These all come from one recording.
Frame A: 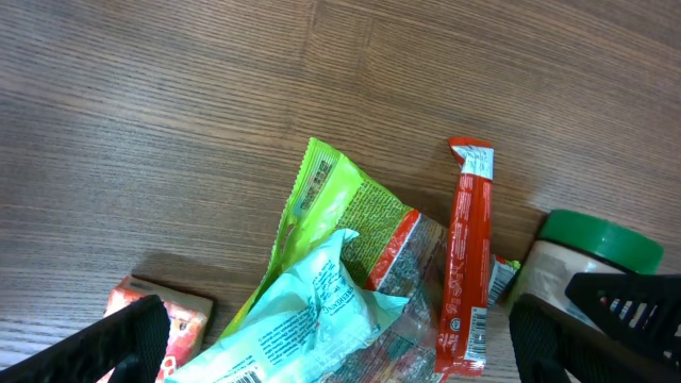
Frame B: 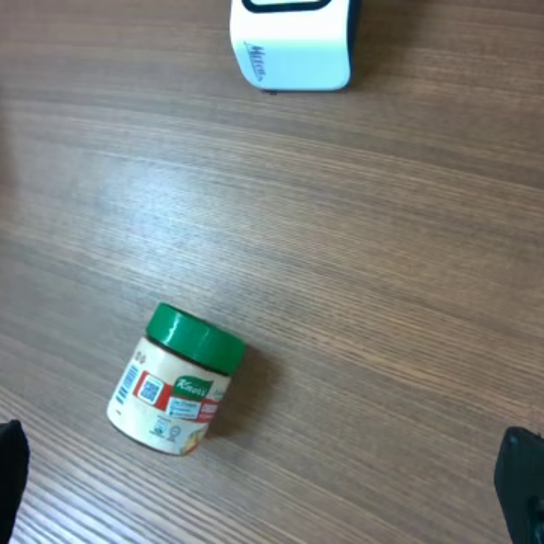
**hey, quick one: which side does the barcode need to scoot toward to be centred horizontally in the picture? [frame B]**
right

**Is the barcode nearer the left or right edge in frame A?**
right

